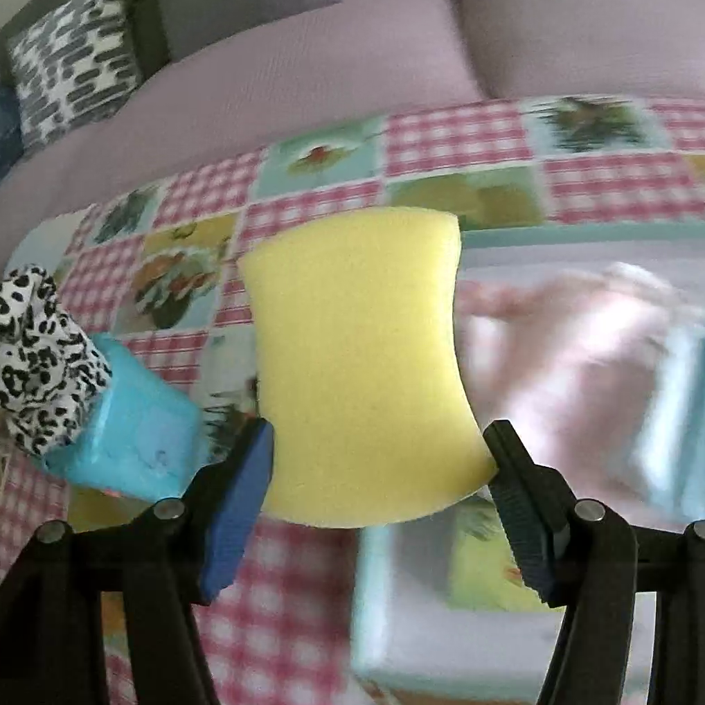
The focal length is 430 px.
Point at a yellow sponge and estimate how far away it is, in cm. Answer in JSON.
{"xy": [359, 359], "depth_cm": 11.7}
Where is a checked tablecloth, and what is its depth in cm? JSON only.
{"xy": [456, 136], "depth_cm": 33.3}
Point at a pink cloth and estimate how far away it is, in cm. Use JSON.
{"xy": [566, 339], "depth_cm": 15.2}
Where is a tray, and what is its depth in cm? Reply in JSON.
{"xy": [679, 234], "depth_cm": 20.1}
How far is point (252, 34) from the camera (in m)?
0.662
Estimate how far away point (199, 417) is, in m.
0.255
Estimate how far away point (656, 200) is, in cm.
24.6
